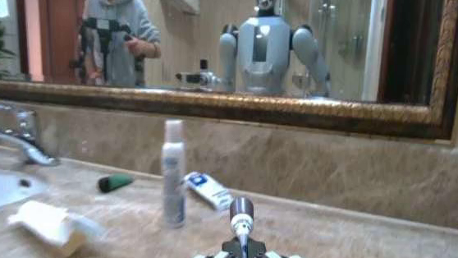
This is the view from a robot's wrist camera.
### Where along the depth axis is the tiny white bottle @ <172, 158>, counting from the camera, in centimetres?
45.0 cm

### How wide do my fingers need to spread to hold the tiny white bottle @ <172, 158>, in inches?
1.5 in

